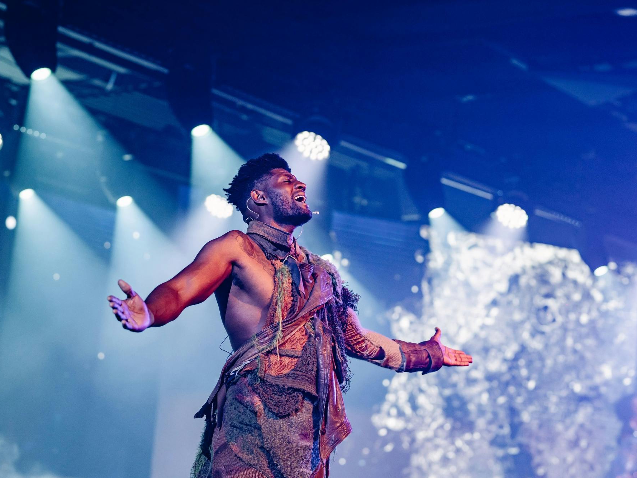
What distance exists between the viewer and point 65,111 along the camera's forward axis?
8017 mm

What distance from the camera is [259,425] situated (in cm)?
235

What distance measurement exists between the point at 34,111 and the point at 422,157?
5078 mm

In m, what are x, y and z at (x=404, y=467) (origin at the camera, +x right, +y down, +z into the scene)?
(1.32, 3.51, 10.14)

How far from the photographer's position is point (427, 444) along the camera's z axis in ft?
34.1

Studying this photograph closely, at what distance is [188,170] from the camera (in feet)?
28.3

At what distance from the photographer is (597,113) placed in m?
8.58

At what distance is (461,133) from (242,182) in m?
7.03

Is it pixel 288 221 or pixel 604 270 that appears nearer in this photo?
pixel 288 221

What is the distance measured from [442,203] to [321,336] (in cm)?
739

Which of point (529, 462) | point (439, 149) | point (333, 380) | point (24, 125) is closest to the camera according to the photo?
point (333, 380)

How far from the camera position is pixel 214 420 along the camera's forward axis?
2525 mm

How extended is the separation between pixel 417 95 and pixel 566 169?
3.23 m

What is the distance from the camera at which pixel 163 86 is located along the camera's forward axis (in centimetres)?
811

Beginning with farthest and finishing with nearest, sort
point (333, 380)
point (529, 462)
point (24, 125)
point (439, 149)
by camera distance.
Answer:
point (529, 462) > point (439, 149) > point (24, 125) > point (333, 380)

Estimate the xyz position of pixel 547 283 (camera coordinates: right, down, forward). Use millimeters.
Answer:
(4160, 813, 11974)

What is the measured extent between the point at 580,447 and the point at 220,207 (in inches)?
308

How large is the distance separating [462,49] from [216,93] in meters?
3.04

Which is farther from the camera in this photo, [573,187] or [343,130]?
[573,187]

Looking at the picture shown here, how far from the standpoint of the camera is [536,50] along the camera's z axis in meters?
7.24

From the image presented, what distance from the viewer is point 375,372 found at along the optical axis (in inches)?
409

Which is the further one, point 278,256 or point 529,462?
point 529,462

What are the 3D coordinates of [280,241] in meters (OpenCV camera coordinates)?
(-0.16, 0.01, 2.77)
